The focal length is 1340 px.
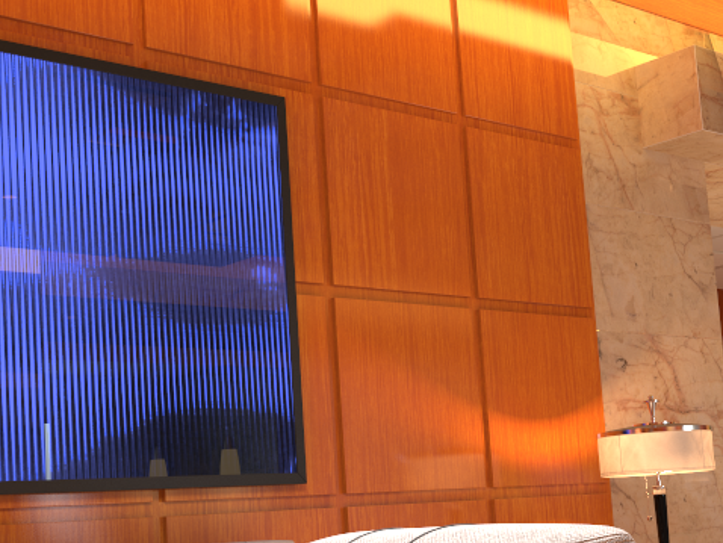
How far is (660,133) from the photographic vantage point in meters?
6.64

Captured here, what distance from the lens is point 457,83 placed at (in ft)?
19.2

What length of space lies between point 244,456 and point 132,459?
0.45 meters

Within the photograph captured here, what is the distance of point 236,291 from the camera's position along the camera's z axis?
15.7ft

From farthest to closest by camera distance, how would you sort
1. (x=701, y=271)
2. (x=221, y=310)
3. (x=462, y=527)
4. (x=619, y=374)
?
(x=701, y=271) > (x=619, y=374) > (x=221, y=310) > (x=462, y=527)

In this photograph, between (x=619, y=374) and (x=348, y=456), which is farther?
(x=619, y=374)

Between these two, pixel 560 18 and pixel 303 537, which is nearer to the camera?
pixel 303 537

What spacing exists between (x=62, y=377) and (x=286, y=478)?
94 centimetres

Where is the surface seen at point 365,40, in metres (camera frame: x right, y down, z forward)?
(0.02, -0.94, 5.51)

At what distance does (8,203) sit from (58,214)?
0.57ft

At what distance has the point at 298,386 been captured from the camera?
4.87 m

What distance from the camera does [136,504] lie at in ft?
14.6

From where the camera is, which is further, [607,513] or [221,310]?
[607,513]

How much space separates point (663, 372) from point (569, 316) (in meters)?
0.76

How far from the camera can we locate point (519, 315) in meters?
5.82

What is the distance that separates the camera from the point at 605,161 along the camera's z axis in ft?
21.3

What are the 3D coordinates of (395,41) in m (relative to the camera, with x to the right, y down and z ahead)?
(0.14, -0.95, 5.62)

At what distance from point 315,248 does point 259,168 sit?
393 millimetres

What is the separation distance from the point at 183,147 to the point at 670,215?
118 inches

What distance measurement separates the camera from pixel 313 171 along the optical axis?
17.0 feet

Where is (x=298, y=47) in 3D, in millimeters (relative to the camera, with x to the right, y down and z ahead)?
(-244, -869, 5259)

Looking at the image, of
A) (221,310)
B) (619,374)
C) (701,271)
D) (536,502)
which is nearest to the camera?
(221,310)

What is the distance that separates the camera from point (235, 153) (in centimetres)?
489
